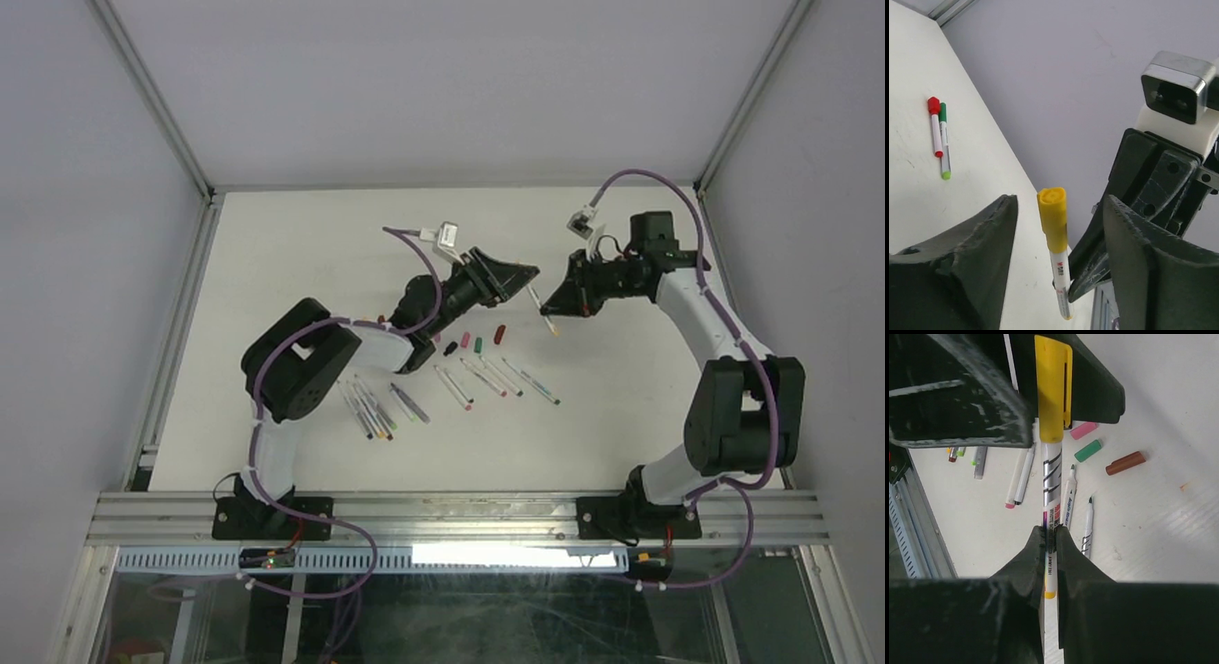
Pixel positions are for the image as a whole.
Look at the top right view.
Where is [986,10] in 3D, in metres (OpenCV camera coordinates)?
(-0.149, -0.342, 0.599)

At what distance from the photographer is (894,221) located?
0.271 metres

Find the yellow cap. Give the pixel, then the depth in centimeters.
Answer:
(1053, 220), 12.5 centimeters

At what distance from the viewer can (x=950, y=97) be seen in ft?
1.585

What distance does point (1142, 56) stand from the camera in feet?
1.806

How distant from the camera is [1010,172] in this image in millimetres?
546

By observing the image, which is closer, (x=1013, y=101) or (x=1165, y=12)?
(x=1165, y=12)

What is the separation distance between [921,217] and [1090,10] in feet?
1.658

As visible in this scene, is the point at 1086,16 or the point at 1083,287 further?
the point at 1086,16

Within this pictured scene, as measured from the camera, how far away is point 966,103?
52.1cm

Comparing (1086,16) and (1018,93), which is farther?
(1018,93)

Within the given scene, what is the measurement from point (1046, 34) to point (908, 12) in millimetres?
263

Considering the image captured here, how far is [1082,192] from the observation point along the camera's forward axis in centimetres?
63.9

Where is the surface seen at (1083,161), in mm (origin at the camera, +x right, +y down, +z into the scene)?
(69, -7, 623)

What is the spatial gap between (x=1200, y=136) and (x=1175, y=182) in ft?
0.136

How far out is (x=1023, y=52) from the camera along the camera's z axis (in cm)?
60.0

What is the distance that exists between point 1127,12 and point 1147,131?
0.438 meters

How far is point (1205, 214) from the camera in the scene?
1.881ft
